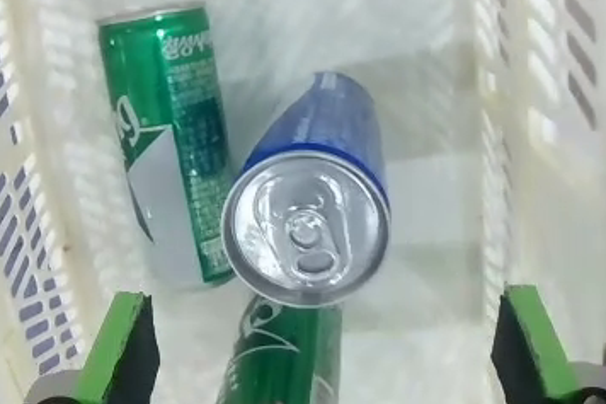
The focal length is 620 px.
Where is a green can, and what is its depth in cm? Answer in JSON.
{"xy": [155, 50], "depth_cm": 25.6}
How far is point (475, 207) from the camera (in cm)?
31.0
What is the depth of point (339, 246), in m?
0.184
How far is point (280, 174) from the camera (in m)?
0.181
